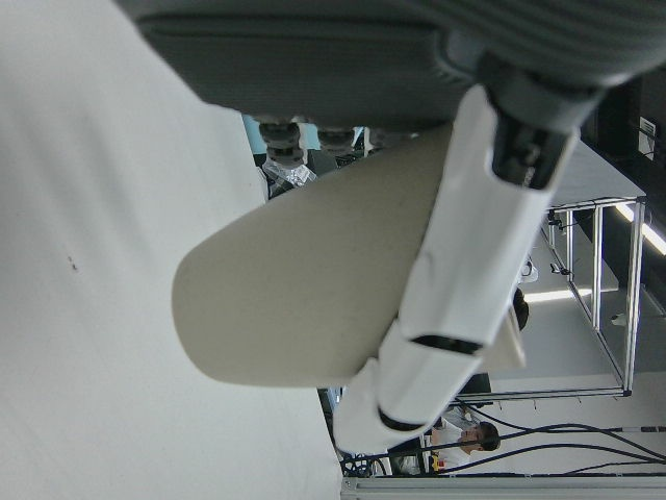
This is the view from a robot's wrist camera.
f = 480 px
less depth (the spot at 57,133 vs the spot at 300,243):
The spot at 300,243.
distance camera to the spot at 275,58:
9.7cm.
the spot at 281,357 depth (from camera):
13.8cm.
